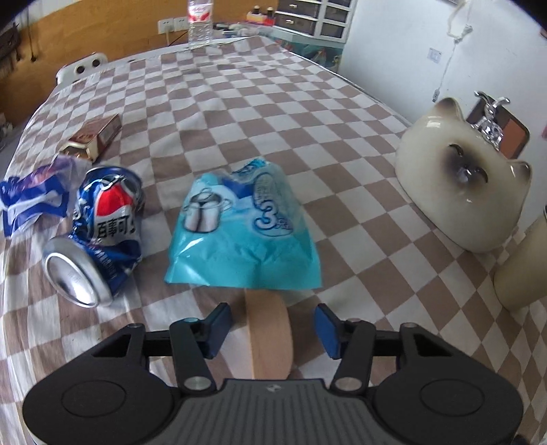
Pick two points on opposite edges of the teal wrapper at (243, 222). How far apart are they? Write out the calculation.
Actual span ≈ 8.4 cm
Endpoints: (177, 219), (305, 226)
Span in pixels = √((305 − 177)² + (226 − 219)²) = 128 px
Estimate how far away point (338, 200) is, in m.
0.232
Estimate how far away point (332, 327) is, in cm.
11.2
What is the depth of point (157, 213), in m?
0.202
